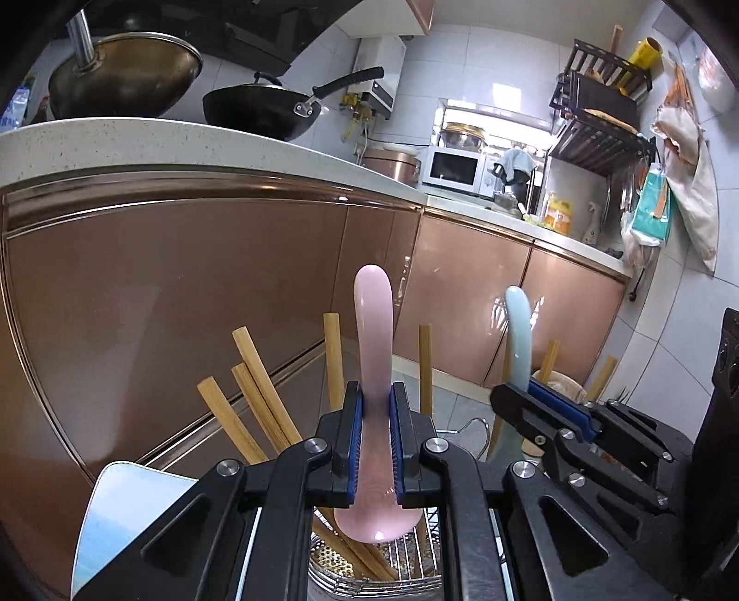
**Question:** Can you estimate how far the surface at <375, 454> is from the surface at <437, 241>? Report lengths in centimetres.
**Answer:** 104.7 centimetres

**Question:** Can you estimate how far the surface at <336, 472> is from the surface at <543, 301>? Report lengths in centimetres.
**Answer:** 111.7 centimetres

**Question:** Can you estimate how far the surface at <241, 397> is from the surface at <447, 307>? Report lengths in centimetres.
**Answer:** 90.5 centimetres

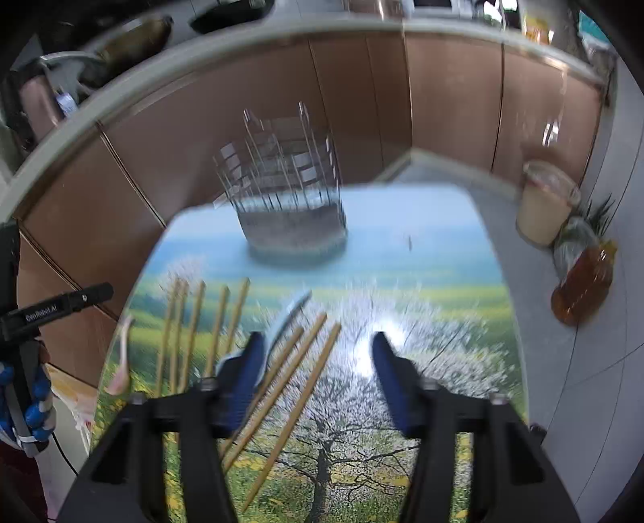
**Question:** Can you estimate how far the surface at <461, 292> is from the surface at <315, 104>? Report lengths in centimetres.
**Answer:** 66.3 centimetres

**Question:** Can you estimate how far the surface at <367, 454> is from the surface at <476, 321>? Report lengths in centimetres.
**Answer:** 17.9 centimetres

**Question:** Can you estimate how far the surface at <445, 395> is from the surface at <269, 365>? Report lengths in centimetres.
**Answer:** 22.1 centimetres

